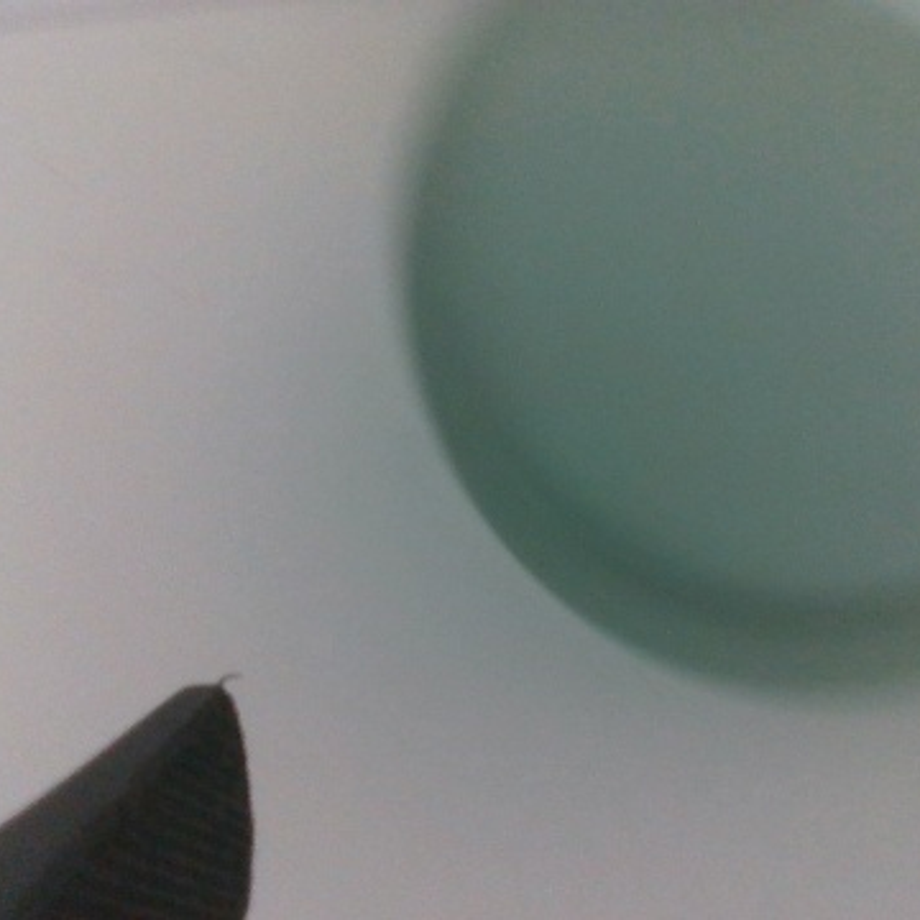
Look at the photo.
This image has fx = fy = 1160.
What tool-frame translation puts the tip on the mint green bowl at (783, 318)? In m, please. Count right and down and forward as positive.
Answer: (+0.051, -0.002, +0.181)
